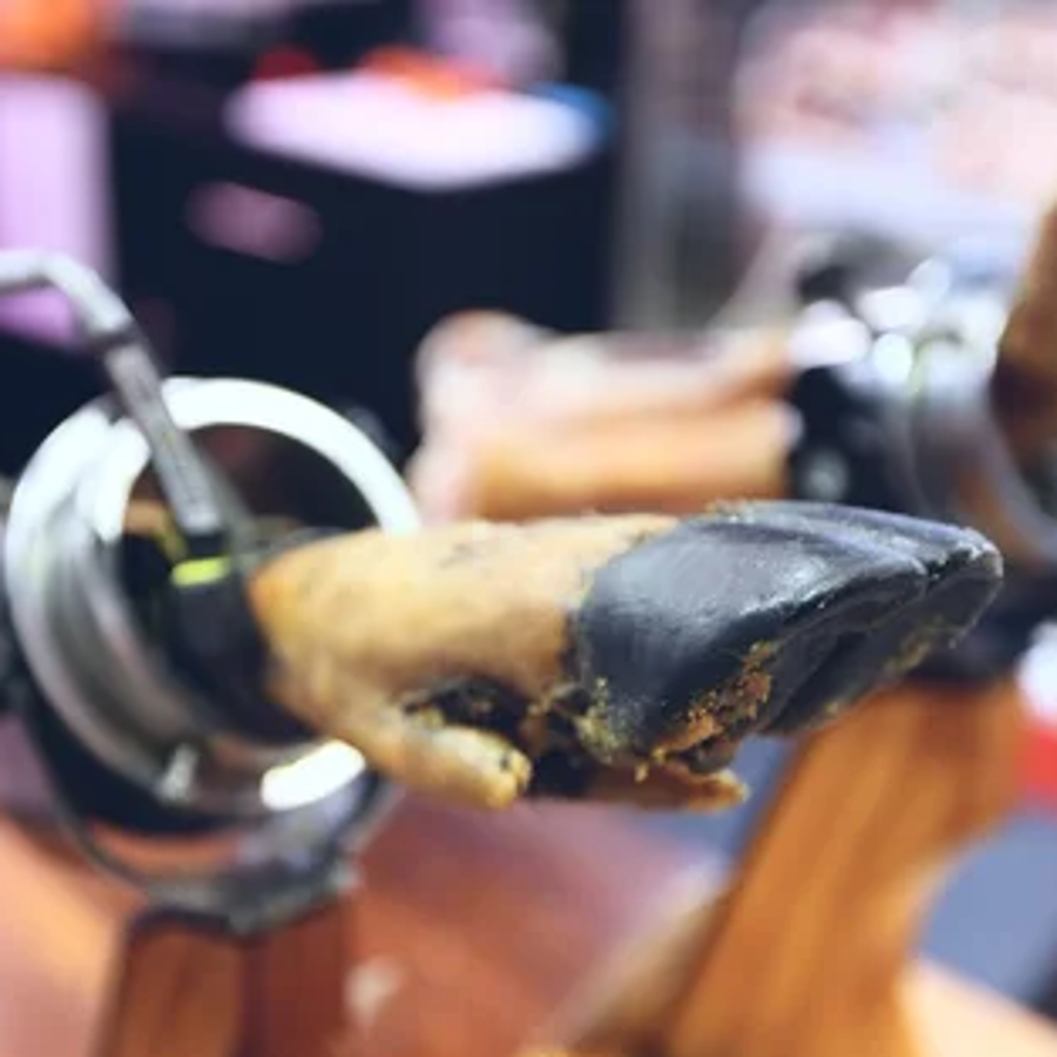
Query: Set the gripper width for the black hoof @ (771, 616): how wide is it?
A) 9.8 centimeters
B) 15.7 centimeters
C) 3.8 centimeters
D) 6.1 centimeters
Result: C)
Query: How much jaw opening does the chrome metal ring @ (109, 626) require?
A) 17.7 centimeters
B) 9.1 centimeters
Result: B)
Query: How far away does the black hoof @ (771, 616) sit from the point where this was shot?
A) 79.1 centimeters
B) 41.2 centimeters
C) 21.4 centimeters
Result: B)
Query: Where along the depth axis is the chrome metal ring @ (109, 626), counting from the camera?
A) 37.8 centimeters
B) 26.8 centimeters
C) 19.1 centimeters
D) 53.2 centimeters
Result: D)
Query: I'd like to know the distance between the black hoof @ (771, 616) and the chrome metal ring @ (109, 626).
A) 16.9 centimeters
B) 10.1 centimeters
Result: A)
